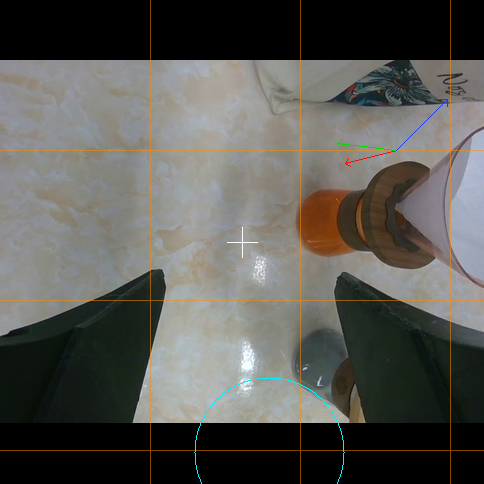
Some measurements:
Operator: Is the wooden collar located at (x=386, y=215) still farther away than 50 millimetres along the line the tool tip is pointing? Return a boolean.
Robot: True
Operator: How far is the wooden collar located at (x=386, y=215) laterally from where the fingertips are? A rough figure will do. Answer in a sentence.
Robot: I need to move sideways to line up with the wooden collar located at (x=386, y=215), and the move is 122 millimetres right.
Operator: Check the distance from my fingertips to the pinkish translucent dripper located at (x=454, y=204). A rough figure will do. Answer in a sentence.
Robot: The distance from the fingertips to the pinkish translucent dripper located at (x=454, y=204) is 141 millimetres.
